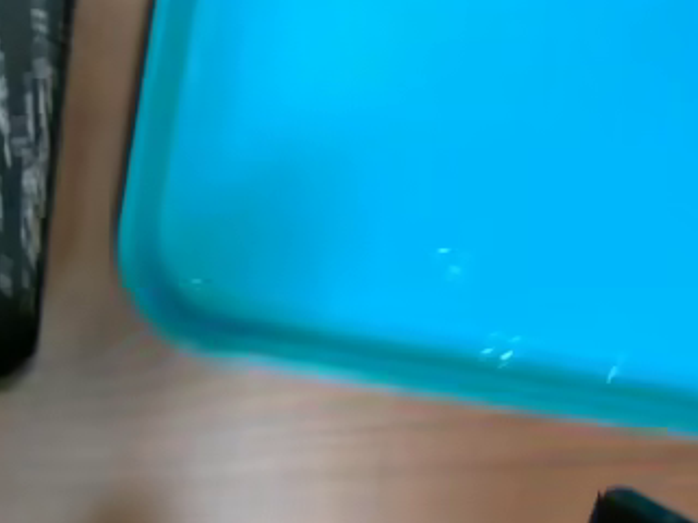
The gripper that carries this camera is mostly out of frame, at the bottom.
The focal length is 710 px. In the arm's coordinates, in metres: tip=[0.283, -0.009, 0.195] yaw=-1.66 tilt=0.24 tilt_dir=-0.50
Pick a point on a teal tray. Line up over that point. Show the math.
Teal tray: at (537, 164)
Going straight down, the gripper lands at: (201, 233)
Error right in the image ≈ 0.140 m
Error up in the image ≈ 0.028 m
Image right, in the arm's axes = (cos(yaw), sin(yaw)) = (cos(-1.66), sin(-1.66)) = (-0.089, -0.996)
Image up, in the arm's axes = (-sin(yaw), cos(yaw)) = (0.996, -0.089)
Move = error right · image right + error up · image up = 0.140 · (-0.089, -0.996) + 0.028 · (0.996, -0.089) = (0.015, -0.142) m
Target = tip + move = (0.283, -0.009) + (0.015, -0.142) = (0.298, -0.151) m
Distance to move = √(0.015² + (-0.142)²) = 0.143 m
Lined up before the move (within 0.02 m)? 0.143 ≥ 0.02, so no
